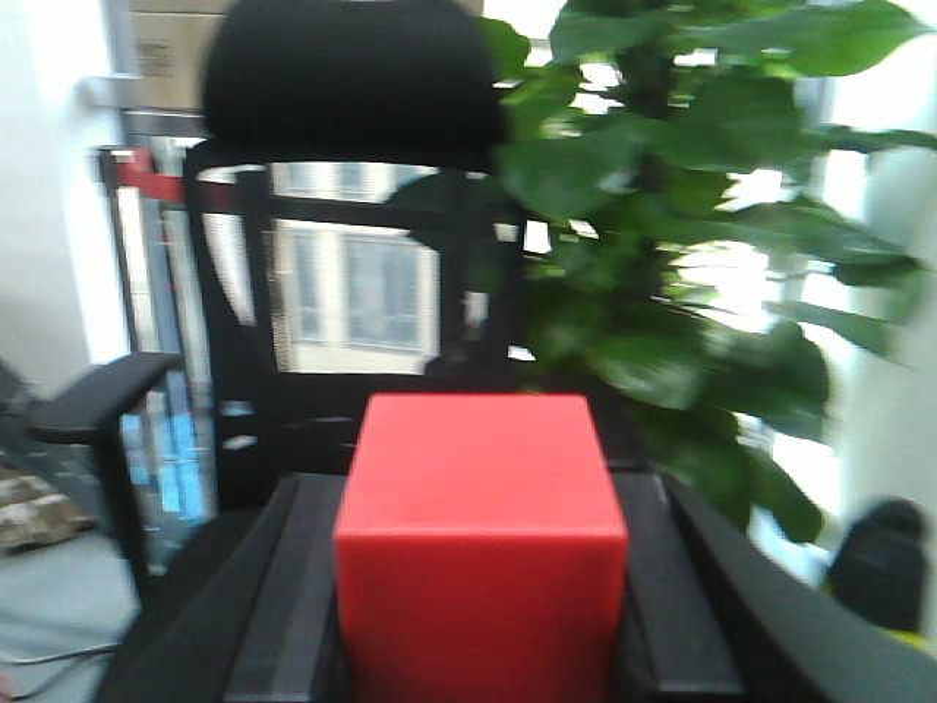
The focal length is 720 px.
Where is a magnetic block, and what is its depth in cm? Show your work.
Position in the image: (482, 549)
Edge pixels: (337, 548), (625, 548)
Span in pixels = 625 − 337 = 288 px
Real span ≈ 3.1 cm
Distance = focal length × real span / span in pixels = 720 × 3.1 / 288 = 7.8 cm
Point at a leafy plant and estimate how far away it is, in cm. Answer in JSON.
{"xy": [688, 220], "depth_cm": 91.4}
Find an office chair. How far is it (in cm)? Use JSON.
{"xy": [353, 88], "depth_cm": 91.8}
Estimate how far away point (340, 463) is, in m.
1.037
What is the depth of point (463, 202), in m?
0.997
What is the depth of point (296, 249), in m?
1.031
